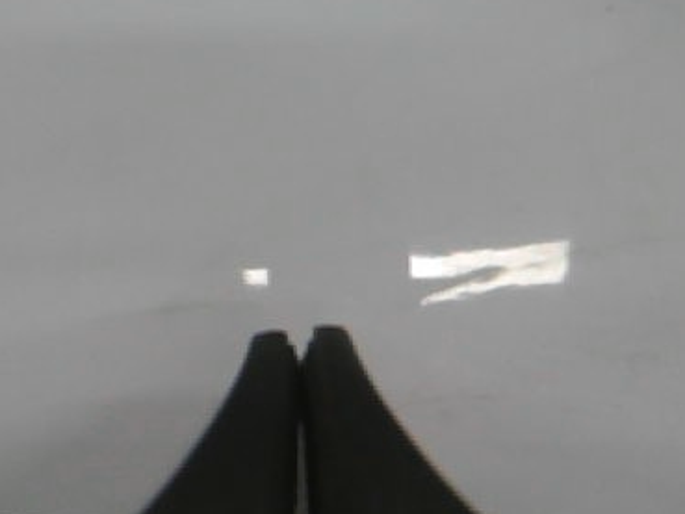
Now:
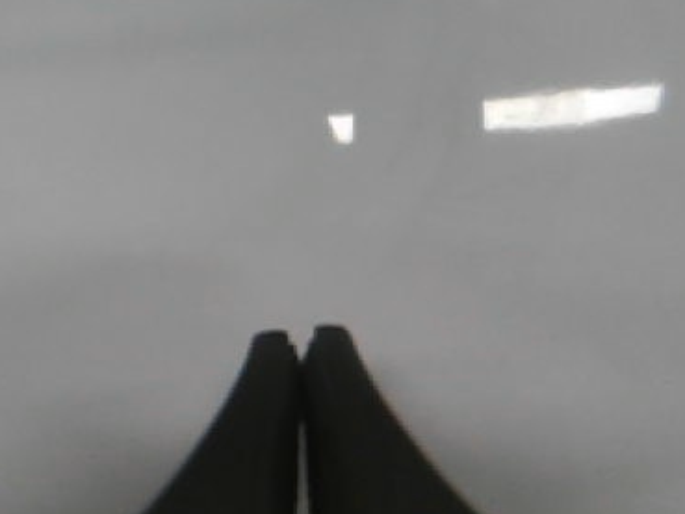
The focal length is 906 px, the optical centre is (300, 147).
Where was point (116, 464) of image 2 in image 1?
out of view
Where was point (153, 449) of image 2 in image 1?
out of view
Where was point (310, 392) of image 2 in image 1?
on the gripper
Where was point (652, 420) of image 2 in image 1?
[530, 214]
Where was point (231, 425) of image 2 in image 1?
on the gripper
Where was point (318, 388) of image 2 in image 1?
on the gripper
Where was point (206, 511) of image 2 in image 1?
on the gripper
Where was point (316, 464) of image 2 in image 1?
on the gripper
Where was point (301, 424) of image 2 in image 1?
on the gripper
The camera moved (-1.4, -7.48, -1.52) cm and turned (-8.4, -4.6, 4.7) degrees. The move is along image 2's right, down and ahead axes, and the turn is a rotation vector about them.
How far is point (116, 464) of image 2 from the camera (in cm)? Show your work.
Same point in image 1: out of view, so can't triangulate
Estimated depth ≈ 20.6 cm
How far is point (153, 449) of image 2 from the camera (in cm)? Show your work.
Same point in image 1: out of view, so can't triangulate
Estimated depth ≈ 20.5 cm
